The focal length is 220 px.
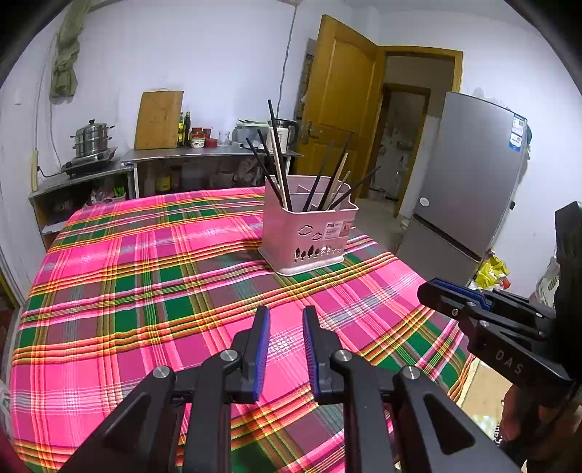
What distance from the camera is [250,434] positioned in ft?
0.514

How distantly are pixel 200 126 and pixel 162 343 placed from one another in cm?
165.9

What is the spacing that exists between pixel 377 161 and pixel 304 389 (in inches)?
152.69

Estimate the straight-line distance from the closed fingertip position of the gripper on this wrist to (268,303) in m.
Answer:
0.180

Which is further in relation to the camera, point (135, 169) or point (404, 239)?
point (404, 239)

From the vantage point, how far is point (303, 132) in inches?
58.37

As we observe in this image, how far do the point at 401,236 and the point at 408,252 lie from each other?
4.656ft

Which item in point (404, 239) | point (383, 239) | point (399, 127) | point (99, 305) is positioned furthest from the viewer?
point (399, 127)

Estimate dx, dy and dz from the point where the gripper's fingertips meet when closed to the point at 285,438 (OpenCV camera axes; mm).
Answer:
(-2, 138, 27)

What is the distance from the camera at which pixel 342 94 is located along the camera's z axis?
1.432 meters

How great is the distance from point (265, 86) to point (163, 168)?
3.407 feet

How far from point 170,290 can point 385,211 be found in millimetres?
3371

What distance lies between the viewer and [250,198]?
649 mm

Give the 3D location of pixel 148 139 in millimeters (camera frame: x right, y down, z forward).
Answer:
(-977, -805, 1188)

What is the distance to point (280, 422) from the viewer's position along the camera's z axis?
17.2 centimetres

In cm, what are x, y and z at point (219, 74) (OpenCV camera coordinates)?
(-51.7, -135.0, 121.0)

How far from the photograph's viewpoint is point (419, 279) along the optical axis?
41.5 centimetres

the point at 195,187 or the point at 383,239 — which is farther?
the point at 383,239

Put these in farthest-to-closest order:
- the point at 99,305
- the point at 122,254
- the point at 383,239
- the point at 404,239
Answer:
the point at 383,239
the point at 404,239
the point at 122,254
the point at 99,305

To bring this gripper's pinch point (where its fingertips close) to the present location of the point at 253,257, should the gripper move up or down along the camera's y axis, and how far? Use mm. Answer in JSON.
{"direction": "up", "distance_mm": 30}

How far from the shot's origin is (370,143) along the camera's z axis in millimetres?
1928

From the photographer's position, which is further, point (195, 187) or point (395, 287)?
point (195, 187)

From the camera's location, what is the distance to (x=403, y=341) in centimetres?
27.6

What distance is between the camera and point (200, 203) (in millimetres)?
564

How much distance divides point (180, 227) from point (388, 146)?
3910 mm

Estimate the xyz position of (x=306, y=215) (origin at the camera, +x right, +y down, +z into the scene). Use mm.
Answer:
(26, -56, 320)

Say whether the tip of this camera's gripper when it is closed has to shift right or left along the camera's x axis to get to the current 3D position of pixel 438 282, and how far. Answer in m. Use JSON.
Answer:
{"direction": "right", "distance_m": 0.123}
